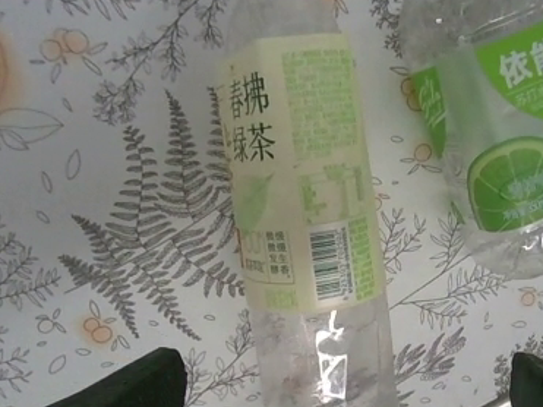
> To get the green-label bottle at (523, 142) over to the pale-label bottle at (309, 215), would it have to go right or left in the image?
Left
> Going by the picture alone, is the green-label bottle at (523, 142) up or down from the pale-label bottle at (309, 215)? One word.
Up
